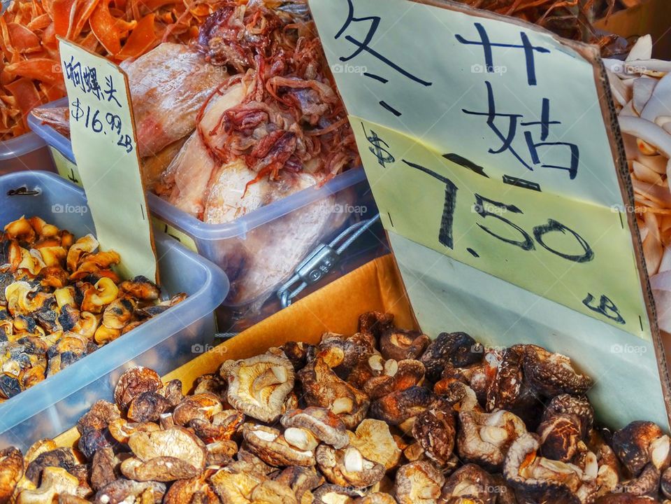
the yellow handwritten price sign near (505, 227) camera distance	63 centimetres.
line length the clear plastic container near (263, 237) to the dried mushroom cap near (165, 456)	23 centimetres.
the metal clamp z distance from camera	82 centimetres.
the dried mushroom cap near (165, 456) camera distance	60 centimetres.
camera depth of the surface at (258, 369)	68 centimetres.
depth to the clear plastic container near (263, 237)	79 centimetres.
